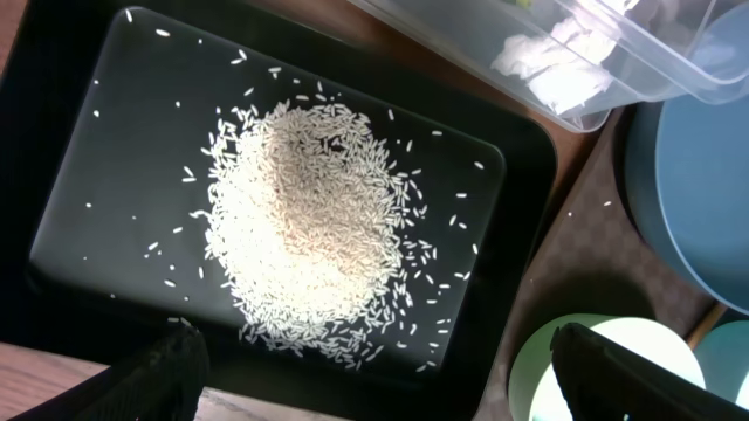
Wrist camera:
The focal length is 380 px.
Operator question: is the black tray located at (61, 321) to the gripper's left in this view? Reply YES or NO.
YES

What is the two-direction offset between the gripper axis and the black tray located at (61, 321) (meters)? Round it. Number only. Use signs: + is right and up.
[-0.17, -0.07]

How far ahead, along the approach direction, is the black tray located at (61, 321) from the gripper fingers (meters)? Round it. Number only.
0.08

